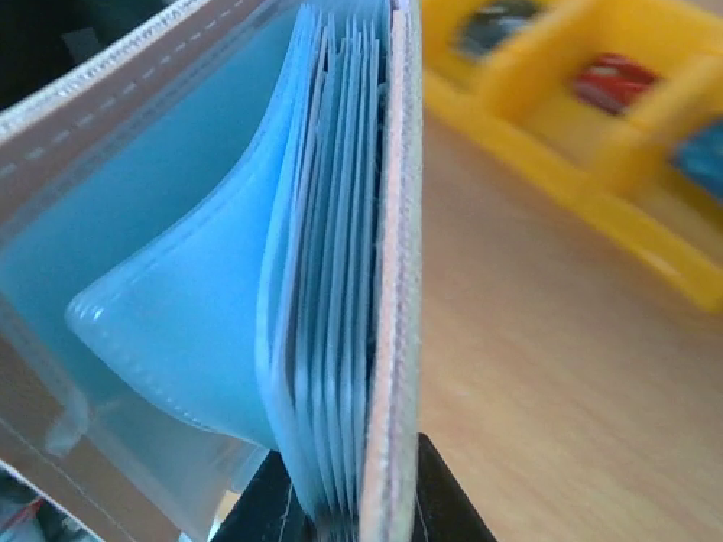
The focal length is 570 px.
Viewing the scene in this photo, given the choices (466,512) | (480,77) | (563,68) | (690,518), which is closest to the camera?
(466,512)

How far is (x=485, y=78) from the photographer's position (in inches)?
18.21

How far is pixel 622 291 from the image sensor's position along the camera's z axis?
0.43 metres

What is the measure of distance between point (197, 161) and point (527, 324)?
368mm

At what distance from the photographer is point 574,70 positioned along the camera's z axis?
51.9 cm

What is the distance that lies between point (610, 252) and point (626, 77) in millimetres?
163

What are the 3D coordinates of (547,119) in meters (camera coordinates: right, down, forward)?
(0.169, -0.138, 0.516)

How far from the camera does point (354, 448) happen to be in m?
0.07

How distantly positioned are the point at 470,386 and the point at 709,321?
17.6cm

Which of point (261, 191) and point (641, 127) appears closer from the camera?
point (261, 191)

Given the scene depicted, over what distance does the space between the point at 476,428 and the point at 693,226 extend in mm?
229

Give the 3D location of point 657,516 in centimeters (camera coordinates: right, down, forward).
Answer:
(18.7, 15.5, 36.2)

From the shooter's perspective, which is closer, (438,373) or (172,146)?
(172,146)

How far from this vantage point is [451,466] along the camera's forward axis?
403 millimetres

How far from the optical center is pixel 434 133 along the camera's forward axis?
1.777 feet

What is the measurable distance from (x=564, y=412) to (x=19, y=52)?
379mm

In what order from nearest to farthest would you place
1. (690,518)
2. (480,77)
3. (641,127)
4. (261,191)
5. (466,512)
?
(466,512) < (261,191) < (690,518) < (641,127) < (480,77)

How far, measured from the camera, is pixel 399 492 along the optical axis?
0.06 meters

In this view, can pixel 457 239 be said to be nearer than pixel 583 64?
Yes

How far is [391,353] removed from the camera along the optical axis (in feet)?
0.22

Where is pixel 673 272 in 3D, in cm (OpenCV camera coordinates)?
(22.3, 0.1, 40.9)

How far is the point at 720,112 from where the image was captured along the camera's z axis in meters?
0.46
